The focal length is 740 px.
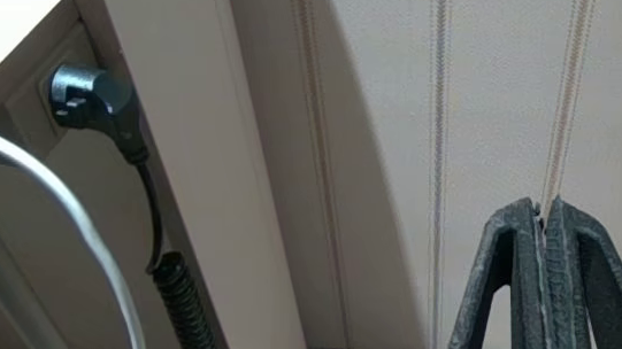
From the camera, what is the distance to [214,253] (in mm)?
615

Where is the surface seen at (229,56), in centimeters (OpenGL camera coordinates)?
(-6.1, 9.3, -63.4)

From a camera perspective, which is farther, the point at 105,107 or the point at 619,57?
the point at 619,57

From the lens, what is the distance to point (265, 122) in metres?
0.79

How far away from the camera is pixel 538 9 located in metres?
0.63

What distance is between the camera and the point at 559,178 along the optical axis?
75.4 centimetres

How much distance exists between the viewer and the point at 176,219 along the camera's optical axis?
1.793 feet

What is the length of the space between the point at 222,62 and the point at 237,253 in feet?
0.55

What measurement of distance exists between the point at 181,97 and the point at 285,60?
204mm

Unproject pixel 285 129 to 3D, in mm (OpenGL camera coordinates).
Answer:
(-22, 45, -788)

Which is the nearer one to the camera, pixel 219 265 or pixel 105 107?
pixel 105 107

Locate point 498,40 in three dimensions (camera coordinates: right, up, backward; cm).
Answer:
(16.8, 12.1, -66.0)

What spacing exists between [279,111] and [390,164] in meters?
0.12

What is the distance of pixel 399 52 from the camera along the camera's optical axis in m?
0.69

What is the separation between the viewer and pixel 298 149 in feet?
2.64

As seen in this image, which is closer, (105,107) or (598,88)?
(105,107)

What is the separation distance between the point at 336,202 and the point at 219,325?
250 mm

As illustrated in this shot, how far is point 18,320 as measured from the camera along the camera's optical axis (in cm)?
46.1

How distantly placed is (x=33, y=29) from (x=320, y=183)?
443mm

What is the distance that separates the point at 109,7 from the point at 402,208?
457mm

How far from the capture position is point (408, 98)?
0.72m
